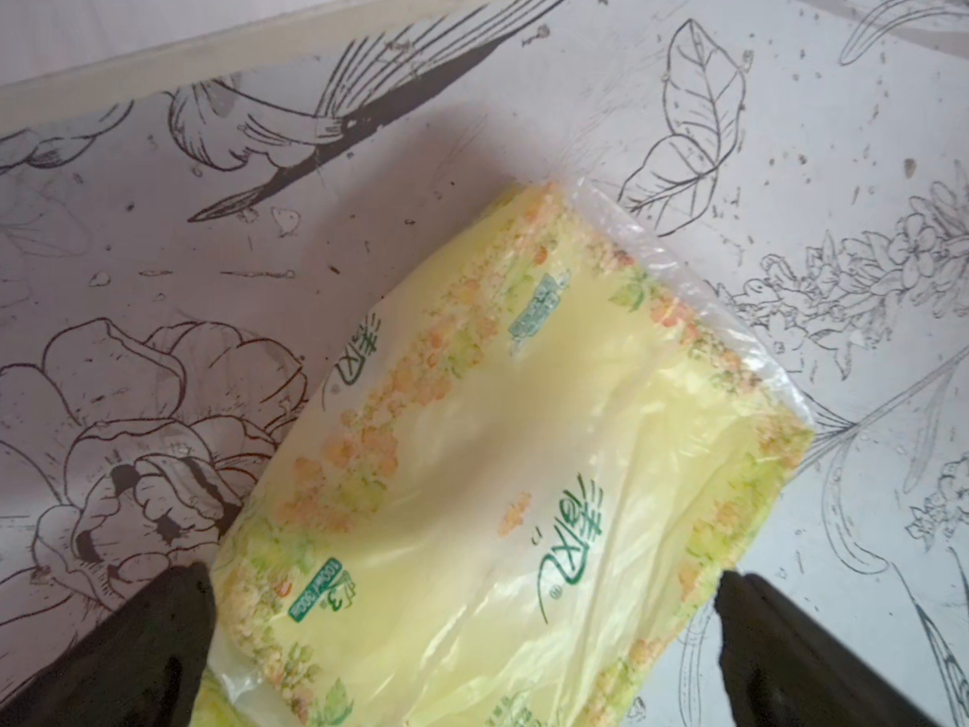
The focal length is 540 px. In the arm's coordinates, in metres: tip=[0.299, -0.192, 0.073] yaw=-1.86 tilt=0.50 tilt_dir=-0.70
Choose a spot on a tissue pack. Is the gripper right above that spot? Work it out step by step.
Tissue pack: pixel (514, 473)
Going straight down, the gripper lands at: (443, 537)
Error right in the picture: about 0.016 m
Error up in the picture: about 0.013 m
Picture right, in the arm's axes = (cos(yaw), sin(yaw)) = (cos(-1.86), sin(-1.86)) = (-0.285, -0.958)
Picture up, in the arm's axes = (-sin(yaw), cos(yaw)) = (0.958, -0.285)
Move = error right * picture right + error up * picture up = 0.016 * (-0.285, -0.958) + 0.013 * (0.958, -0.285) = (0.008, -0.019) m
Goal = tip + move = (0.299, -0.192) + (0.008, -0.019) = (0.307, -0.211) m
Length of the move = sqrt(0.008^2 + (-0.019)^2) = 0.021 m
Lined up (within 0.02 m)? 0.021 >= 0.02, so no
